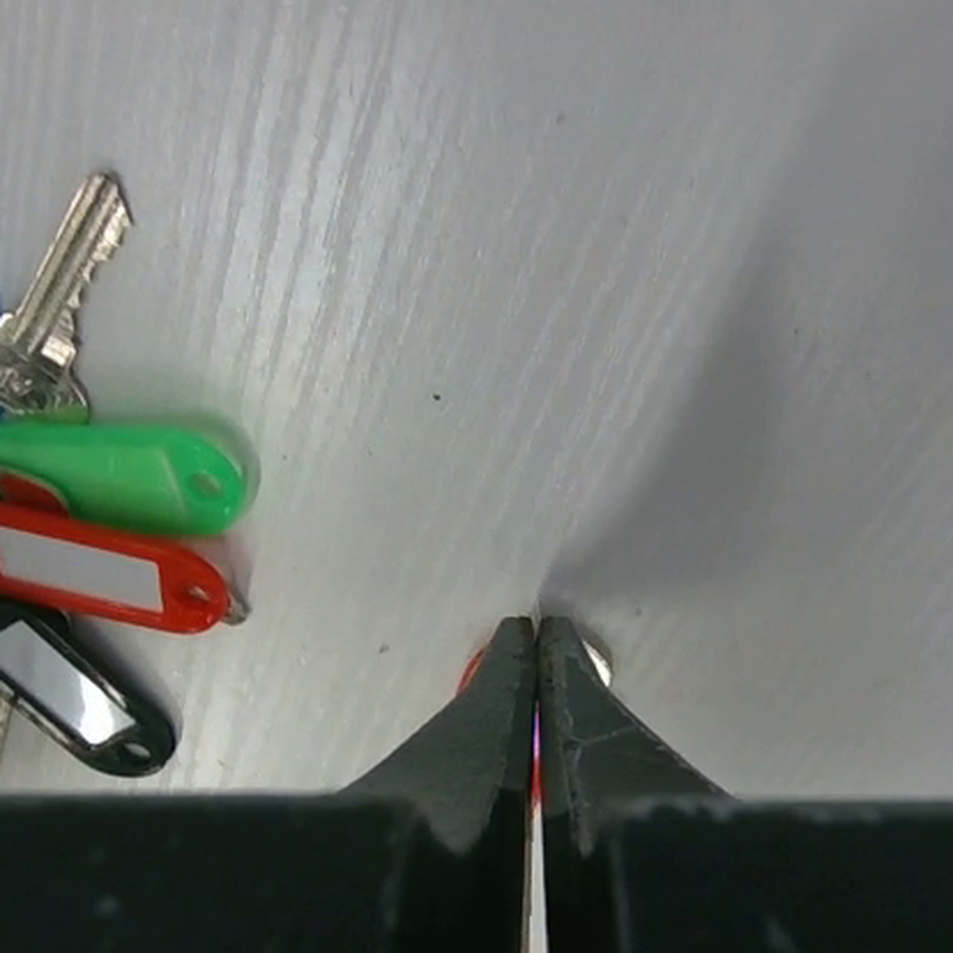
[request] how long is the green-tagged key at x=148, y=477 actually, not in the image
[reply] 1.6 inches
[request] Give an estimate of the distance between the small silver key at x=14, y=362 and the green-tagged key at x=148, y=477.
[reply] 1.1 inches
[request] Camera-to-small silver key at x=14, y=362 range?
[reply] 5.7 inches
